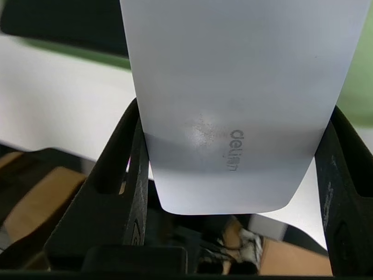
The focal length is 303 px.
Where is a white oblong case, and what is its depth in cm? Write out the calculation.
Location: (246, 61)
Edge pixels: (133, 80), (344, 80)
Size in the image = 344 - 133 = 211 px
Real size ~ 7.0 cm
Depth = focal length * real size / size in the image = 303 * 7.0 / 211 = 10.1 cm
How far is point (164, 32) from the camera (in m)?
0.091
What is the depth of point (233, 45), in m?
0.093
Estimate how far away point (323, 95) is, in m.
0.105
